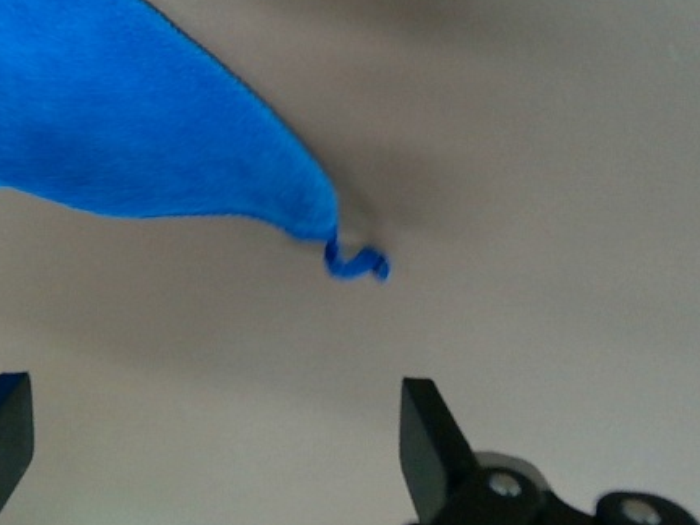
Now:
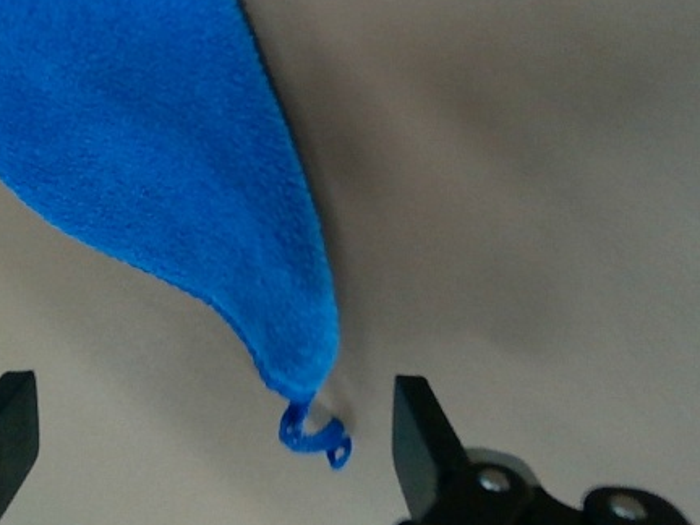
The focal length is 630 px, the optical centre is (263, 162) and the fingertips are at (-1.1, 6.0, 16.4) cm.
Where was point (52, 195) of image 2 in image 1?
[91, 191]
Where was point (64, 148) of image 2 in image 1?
[83, 155]
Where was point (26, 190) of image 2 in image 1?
[73, 197]
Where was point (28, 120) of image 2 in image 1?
[50, 149]
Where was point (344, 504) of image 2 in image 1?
[409, 309]
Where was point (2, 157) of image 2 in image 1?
[46, 183]
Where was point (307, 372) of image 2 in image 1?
[318, 212]
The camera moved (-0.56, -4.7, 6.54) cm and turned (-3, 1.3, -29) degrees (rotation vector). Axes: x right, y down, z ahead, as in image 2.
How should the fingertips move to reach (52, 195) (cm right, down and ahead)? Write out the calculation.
Same point in image 1: (91, 191)
Lens distortion: small
Corrected for the turn = (91, 191) rotated by (3, -1.3, 29) degrees = (91, 68)
Shift in y = 68 - 195 = -127 px
Pixels from centre = 68 - 162 = -94 px
Depth = (focal length · move down - pixels from centre · move ahead) / shift = (630 · (-4.7) - (-94) · 6.54) / (-127) = (-2961 - (-614.76)) / (-127) = -2346.24 / (-127) = 18.5 cm
Right of the camera = (x - centre x) · depth / focal length = (52 - 263) · 18.5 / 630 = -6.2 cm
Down from the camera = (y - centre y) · depth / focal length = (195 - 162) · 18.5 / 630 = 1.0 cm
From the fingertips = (right, down, depth) - fingertips = (-6.2, 1.0, 18.5) - (-1.1, 6.0, 16.4) = (-5.1, -5.0, 2.1) cm
If I closed now, would that point be between the fingertips? no
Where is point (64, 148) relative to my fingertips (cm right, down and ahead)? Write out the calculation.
Same point in image 1: (83, 155)
Lens distortion: small
Corrected for the turn = (83, 155) rotated by (3, -1.3, 29) degrees = (102, 32)
Shift in y = 32 - 148 = -116 px
Pixels from centre = 32 - 162 = -130 px
Depth = (focal length · move down - pixels from centre · move ahead) / shift = (630 · (-4.7) - (-130) · 6.54) / (-116) = (-2961 - (-850.2)) / (-116) = -2110.8 / (-116) = 18.2 cm
Right of the camera = (x - centre x) · depth / focal length = (64 - 263) · 18.2 / 630 = -5.7 cm
Down from the camera = (y - centre y) · depth / focal length = (148 - 162) · 18.2 / 630 = -0.4 cm
From the fingertips = (right, down, depth) - fingertips = (-5.7, -0.4, 18.2) - (-1.1, 6.0, 16.4) = (-4.6, -6.4, 1.8) cm
If I closed now, would that point be between the fingertips? no
